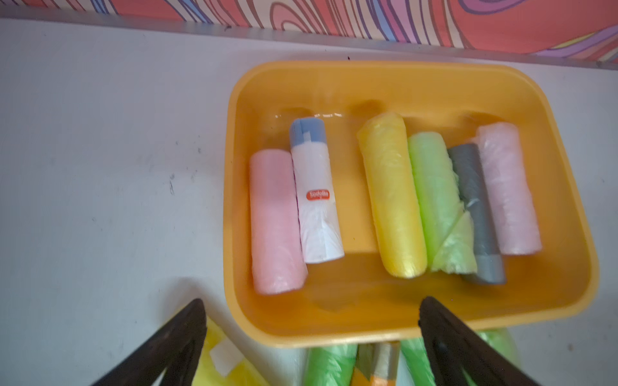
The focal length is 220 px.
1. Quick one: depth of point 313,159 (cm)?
~23.2 centimeters.
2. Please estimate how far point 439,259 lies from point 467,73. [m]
~0.199 meters.
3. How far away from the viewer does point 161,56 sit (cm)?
~29.2 centimeters.
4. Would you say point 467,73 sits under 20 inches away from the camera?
Yes.
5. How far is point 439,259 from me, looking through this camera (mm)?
~220 millimeters.
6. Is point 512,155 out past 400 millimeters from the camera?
No.
